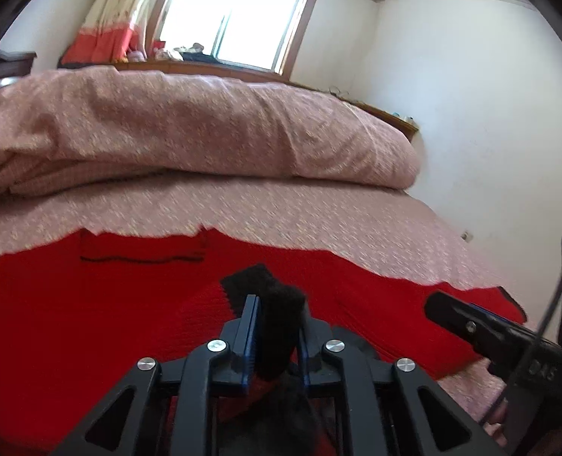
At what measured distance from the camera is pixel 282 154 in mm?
372

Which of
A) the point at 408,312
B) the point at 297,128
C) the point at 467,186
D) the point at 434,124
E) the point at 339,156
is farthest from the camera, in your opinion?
the point at 434,124

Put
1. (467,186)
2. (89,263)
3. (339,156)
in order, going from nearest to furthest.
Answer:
1. (89,263)
2. (339,156)
3. (467,186)

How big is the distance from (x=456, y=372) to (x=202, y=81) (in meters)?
0.492

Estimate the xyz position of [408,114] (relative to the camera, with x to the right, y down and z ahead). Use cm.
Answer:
(109.3, -99.8, 160.8)

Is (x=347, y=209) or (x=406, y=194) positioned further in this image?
(x=406, y=194)

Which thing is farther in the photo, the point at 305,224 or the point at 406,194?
the point at 406,194

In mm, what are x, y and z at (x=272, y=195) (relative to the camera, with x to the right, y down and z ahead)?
(-13, -50, 356)

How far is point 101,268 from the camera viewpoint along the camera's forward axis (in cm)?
15.5

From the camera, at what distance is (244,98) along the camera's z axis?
1.040 feet

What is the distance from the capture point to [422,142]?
1.510 meters

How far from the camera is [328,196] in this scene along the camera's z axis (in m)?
0.417

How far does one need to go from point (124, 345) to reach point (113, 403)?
95 millimetres

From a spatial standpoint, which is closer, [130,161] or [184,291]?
[184,291]

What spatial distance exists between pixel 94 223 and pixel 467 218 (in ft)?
5.806

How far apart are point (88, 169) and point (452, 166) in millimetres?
1859

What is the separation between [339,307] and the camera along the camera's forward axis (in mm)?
190

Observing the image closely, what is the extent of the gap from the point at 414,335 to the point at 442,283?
0.436 feet

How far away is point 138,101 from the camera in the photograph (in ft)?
0.740

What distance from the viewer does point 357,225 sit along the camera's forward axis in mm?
353

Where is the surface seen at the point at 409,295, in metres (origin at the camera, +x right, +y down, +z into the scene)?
(0.148, 0.076, 0.227)

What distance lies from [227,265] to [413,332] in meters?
0.187

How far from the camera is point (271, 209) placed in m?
0.319
